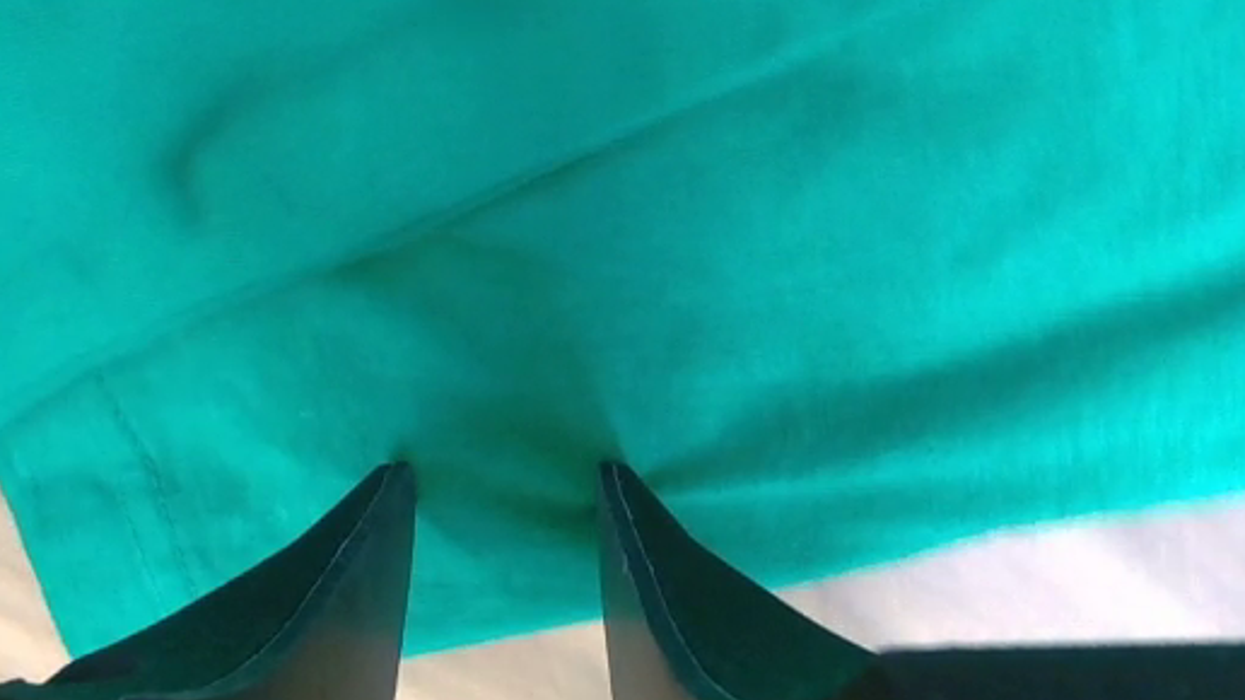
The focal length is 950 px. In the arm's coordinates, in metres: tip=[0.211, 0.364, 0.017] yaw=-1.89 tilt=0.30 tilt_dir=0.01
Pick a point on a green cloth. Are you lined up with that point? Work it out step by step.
Green cloth: pixel (809, 148)
Where the gripper would land: (503, 475)
Gap right in the image: about 0.041 m
Gap up in the image: about 0.056 m
Image right, in the arm's axes = (cos(yaw), sin(yaw)) = (cos(-1.89), sin(-1.89)) = (-0.314, -0.949)
Image up, in the arm's axes = (-sin(yaw), cos(yaw)) = (0.949, -0.314)
Move = gap right * image right + gap up * image up = 0.041 * (-0.314, -0.949) + 0.056 * (0.949, -0.314) = (0.040, -0.056) m
Goal = tip + move = (0.211, 0.364) + (0.040, -0.056) = (0.251, 0.308) m
Length of the move = sqrt(0.040^2 + (-0.056)^2) = 0.069 m
Lined up (within 0.02 m)? 0.069 >= 0.02, so no
